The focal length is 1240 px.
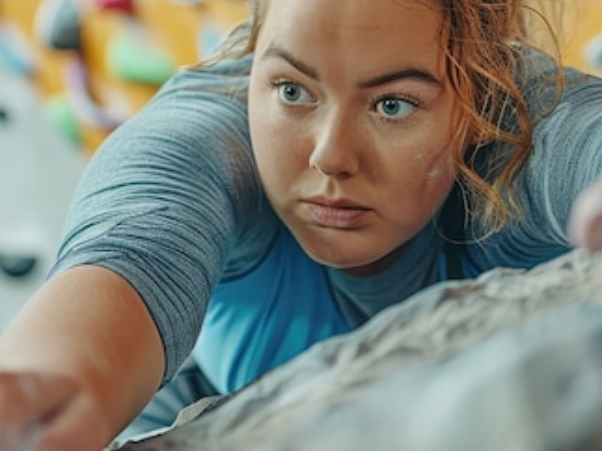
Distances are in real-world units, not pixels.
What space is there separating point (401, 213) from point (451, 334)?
30 centimetres

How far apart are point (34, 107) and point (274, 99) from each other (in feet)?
3.13

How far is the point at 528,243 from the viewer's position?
0.65 meters

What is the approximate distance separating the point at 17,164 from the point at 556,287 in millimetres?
1238

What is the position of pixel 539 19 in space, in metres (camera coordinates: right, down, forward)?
(0.15, -0.13, 0.75)

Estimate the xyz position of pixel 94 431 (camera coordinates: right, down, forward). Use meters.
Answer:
(-0.05, 0.05, 0.33)

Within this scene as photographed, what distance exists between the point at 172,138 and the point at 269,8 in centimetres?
11

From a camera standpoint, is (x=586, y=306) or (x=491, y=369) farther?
(x=586, y=306)

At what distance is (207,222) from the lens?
0.54m

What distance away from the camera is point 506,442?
0.24 meters

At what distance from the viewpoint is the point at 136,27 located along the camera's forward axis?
142 centimetres

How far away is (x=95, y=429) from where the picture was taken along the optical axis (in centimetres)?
33

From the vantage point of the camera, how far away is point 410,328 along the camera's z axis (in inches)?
14.1

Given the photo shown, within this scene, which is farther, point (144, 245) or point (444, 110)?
point (444, 110)

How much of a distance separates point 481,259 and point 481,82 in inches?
3.9

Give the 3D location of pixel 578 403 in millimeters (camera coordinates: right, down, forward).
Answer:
(53, 34, 234)

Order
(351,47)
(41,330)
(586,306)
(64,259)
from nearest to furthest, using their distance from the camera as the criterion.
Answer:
(586,306)
(41,330)
(64,259)
(351,47)

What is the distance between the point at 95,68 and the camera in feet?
4.80

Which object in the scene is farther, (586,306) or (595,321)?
(586,306)

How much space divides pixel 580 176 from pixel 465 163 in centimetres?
9

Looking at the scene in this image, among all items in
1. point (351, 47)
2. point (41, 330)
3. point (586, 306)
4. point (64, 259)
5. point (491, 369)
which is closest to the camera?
point (491, 369)

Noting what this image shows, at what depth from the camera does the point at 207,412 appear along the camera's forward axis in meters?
0.39

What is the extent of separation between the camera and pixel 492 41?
2.16 ft
